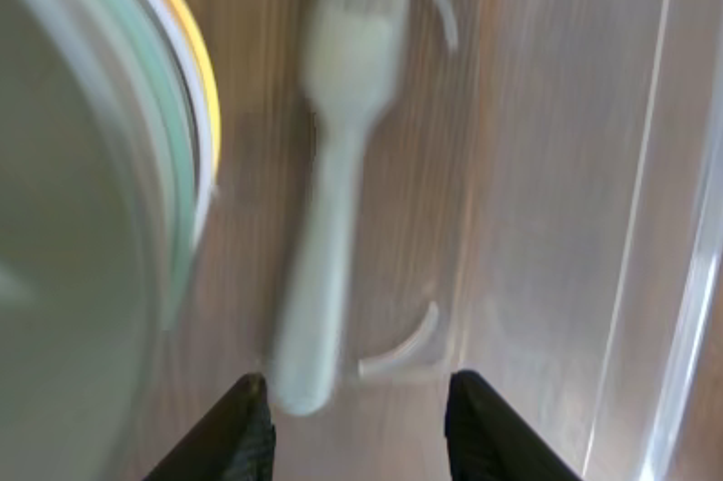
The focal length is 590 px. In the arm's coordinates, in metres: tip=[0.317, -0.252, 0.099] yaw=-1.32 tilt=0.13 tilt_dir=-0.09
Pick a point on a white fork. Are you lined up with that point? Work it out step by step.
White fork: at (356, 22)
Where the gripper would land: (349, 191)
Gap right in the picture ≈ 0.002 m
Gap up in the picture ≈ 0.054 m
Picture right, in the arm's axes = (cos(yaw), sin(yaw)) = (cos(-1.32), sin(-1.32)) = (0.248, -0.969)
Picture up, in the arm's axes = (-sin(yaw), cos(yaw)) = (0.969, 0.248)
Move = gap right * picture right + gap up * picture up = 0.002 * (0.248, -0.969) + 0.054 * (0.969, 0.248) = (0.053, 0.011) m
Target = tip + move = (0.317, -0.252) + (0.053, 0.011) = (0.370, -0.241) m
Distance to move = sqrt(0.053^2 + 0.011^2) = 0.054 m
Lined up (within 0.02 m)? 0.054 >= 0.02, so no
